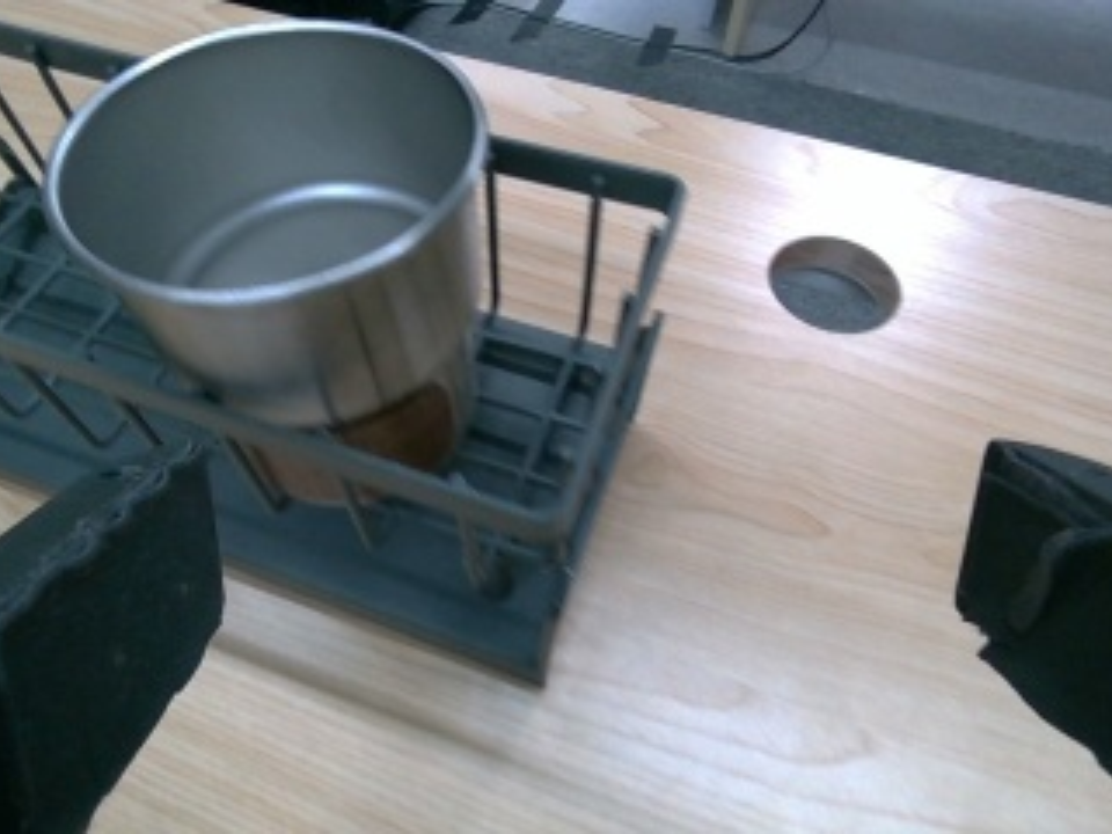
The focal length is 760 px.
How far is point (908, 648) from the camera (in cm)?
21.5
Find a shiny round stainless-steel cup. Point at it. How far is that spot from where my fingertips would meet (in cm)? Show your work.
Where the fingertips would meet: pixel (583, 460), depth ≈ 11.2 cm
Shiny round stainless-steel cup: pixel (265, 165), depth ≈ 18.1 cm
Ahead = object depth − fingertip depth = 18.1 − 11.2 = 6.9 cm
Right of the fingertips ≈ -7.1 cm
Down from the fingertips ≈ -6.7 cm
Straight-line distance = √(ahead² + right² + down²) = √(6.9² + (-7.1)² + (-6.7)²) = 12.0 cm
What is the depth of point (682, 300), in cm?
28.5
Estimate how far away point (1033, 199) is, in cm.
31.4
